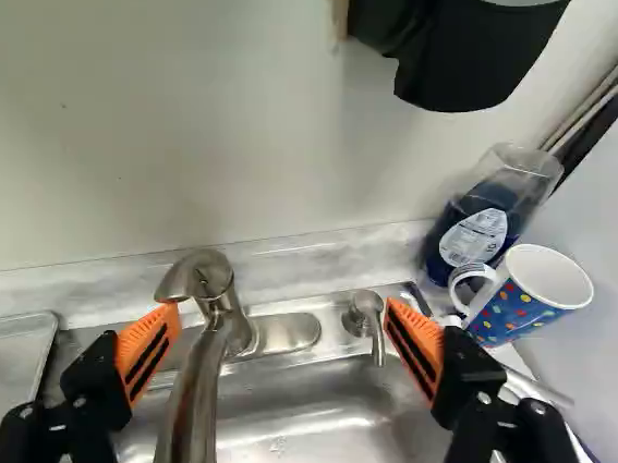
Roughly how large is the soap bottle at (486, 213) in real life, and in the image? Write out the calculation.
Real size ≈ 21.0 cm
Edges: (436, 284), (534, 149)
Apparent size = sqrt((534 - 436)^2 + (284 - 149)^2) = 167 px
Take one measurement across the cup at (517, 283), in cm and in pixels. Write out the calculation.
Real size ≈ 9.3 cm
Edges: (505, 254), (537, 327)
Apparent size = sqrt((537 - 505)^2 + (327 - 254)^2) = 80 px
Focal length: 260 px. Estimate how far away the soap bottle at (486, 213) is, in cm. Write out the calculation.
Distance = focal length * real size / apparent size = 260 * 21.0 / 167 = 32.7 cm
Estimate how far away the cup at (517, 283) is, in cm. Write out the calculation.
Distance = focal length * real size / apparent size = 260 * 9.3 / 80 = 30.2 cm
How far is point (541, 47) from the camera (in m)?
0.15
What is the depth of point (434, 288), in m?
0.43
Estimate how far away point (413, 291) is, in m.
0.43
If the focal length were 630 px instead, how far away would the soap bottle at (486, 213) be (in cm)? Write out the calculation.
Distance = focal length * real size / apparent size = 630 * 21.0 / 167 = 79.2 cm
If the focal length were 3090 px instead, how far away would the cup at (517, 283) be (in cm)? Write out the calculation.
Distance = focal length * real size / apparent size = 3090 * 9.3 / 80 = 359.2 cm
